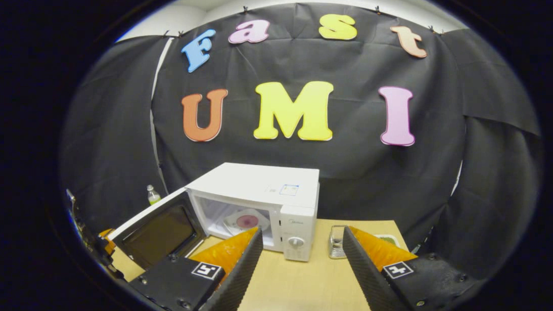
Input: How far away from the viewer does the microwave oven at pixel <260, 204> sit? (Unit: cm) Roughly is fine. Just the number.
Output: 41
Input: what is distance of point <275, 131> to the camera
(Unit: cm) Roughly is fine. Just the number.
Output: 74
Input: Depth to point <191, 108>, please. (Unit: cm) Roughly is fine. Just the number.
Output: 82
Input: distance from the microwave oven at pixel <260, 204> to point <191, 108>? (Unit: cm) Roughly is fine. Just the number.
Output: 77
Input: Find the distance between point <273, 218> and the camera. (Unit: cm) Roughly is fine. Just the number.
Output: 41
